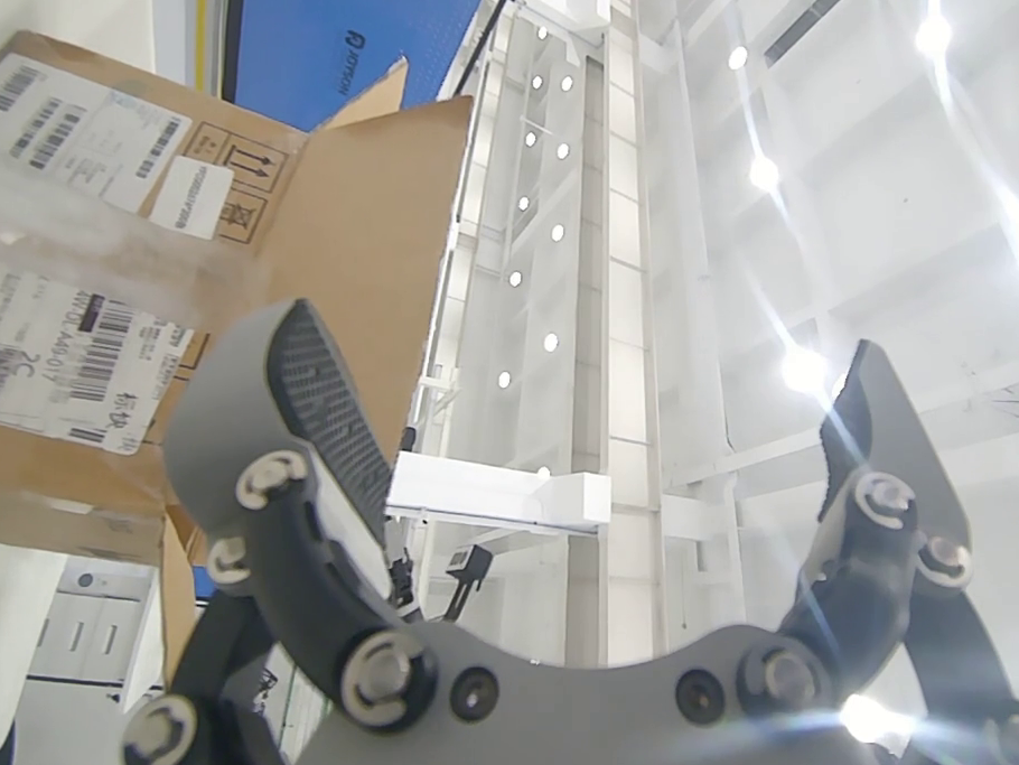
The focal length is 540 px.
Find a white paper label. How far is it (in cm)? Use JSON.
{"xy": [196, 188], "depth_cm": 27.8}
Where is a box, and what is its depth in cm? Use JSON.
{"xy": [345, 208], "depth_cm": 28.2}
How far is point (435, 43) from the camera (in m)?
2.45
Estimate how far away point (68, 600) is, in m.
2.16
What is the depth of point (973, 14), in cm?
357.0
